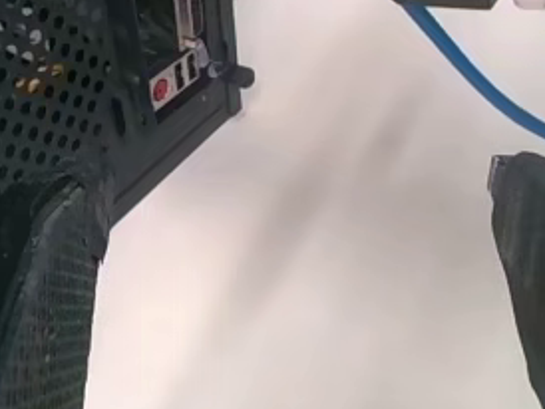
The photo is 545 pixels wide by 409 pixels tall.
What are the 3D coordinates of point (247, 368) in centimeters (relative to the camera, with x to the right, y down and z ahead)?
(-0.8, 5.2, 25.9)

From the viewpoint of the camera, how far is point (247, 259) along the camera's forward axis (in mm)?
294

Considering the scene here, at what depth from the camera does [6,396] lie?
0.211 feet

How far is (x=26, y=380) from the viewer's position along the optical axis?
0.226ft

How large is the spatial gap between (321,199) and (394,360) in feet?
0.258

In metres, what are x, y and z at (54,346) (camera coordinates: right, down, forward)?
(-0.021, 0.014, 0.077)

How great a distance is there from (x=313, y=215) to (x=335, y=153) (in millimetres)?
37

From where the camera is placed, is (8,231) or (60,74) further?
(60,74)

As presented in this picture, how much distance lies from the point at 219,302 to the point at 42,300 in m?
0.208

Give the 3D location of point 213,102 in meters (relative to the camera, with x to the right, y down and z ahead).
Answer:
(-0.026, -0.045, 0.341)

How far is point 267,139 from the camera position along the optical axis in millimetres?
343

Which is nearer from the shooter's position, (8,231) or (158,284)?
(8,231)

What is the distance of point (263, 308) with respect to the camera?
0.276 meters

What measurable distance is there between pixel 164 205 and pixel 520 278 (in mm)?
233

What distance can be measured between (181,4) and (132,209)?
3.32 inches

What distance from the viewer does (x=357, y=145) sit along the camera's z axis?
1.100ft

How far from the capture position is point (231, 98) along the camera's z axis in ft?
1.143

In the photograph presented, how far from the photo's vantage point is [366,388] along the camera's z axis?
251 millimetres

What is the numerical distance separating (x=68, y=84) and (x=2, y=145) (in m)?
0.032

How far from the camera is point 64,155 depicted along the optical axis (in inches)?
10.70
